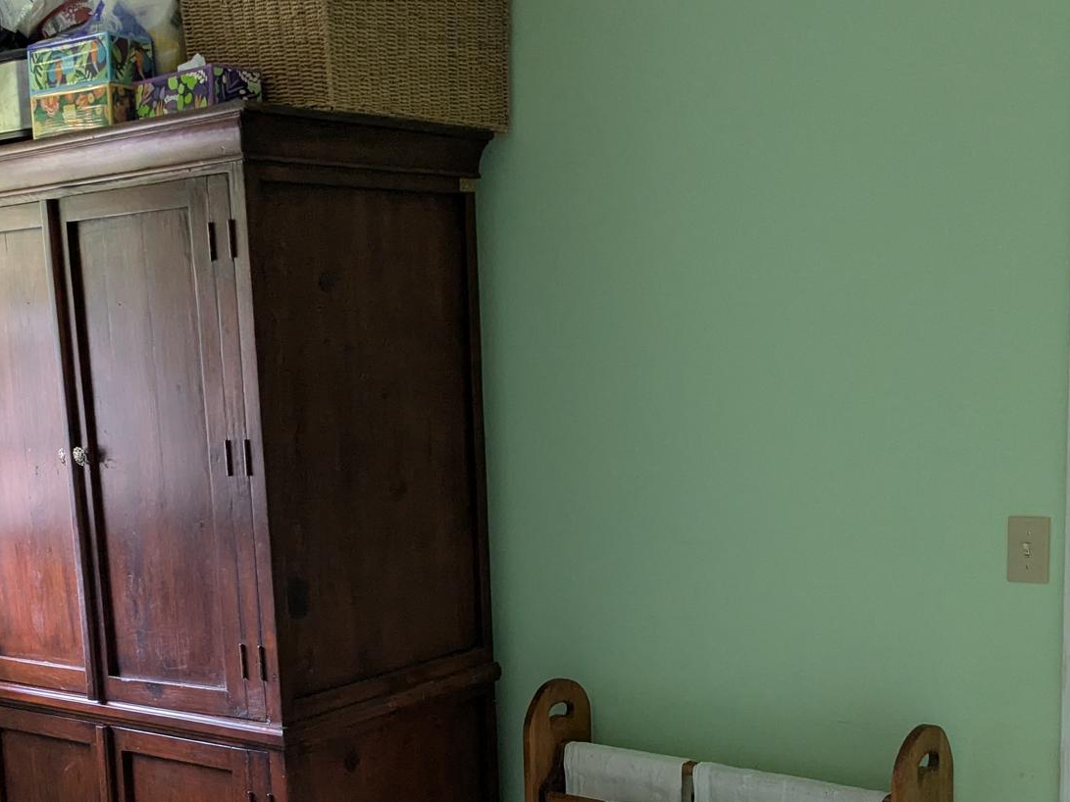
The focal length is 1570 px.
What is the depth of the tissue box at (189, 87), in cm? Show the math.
Opposite edges: (133, 97), (258, 76)
Actual size ≈ 23.6 cm
Size in the image = √((258 − 133)² + (97 − 76)²) = 127 px
Depth = focal length × actual size / size in the image = 1570 × 23.6 / 127 = 291.7 cm
